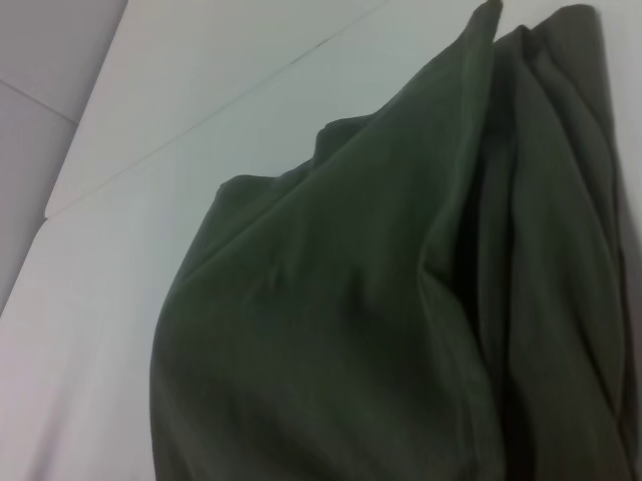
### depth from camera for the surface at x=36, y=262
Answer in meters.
About 0.834 m

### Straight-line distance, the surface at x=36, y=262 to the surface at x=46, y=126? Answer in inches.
About 9.9 in

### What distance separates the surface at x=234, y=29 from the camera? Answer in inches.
About 25.3 in

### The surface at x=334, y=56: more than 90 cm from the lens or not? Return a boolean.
False

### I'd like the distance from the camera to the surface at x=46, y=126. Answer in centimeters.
About 96.4 cm

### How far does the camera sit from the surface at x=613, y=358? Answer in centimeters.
About 20.4 cm

